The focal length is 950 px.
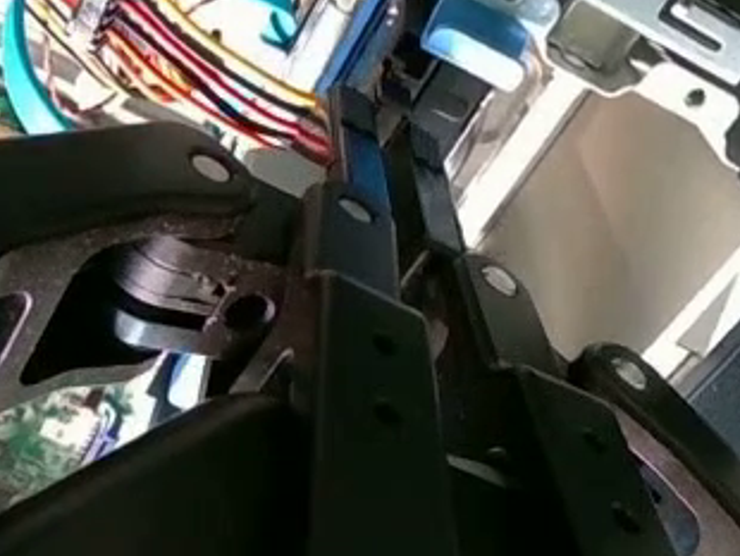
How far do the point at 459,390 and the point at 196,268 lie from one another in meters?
0.033

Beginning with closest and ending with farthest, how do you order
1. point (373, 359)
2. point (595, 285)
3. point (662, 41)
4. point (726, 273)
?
point (373, 359) < point (662, 41) < point (726, 273) < point (595, 285)

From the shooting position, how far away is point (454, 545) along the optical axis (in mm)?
74

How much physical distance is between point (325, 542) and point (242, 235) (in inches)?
2.03

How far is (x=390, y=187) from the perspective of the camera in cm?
14.4

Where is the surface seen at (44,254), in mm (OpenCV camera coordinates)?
(-31, -2, 87)

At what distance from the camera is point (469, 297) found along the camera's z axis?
0.120 metres

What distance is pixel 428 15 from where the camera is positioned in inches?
6.16

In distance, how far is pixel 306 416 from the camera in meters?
0.082

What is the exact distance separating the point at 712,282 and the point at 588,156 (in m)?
0.135

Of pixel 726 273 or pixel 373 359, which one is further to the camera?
pixel 726 273

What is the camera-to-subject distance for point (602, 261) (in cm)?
25.8

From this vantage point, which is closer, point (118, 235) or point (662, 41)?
point (118, 235)

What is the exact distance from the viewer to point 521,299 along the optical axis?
0.413 ft

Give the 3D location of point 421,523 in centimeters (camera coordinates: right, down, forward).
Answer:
(0.4, 1.9, 7.4)

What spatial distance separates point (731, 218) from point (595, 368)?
0.077 m

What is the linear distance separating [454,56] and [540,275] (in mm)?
152

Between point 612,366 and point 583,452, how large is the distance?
0.102 ft

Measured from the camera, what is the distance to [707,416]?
0.174m

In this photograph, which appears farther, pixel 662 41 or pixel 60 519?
pixel 662 41

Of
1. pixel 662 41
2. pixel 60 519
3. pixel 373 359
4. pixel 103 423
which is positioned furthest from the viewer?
pixel 103 423

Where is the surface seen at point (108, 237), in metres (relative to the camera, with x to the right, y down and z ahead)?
(-0.027, -0.004, 0.095)

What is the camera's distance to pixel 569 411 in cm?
10.0
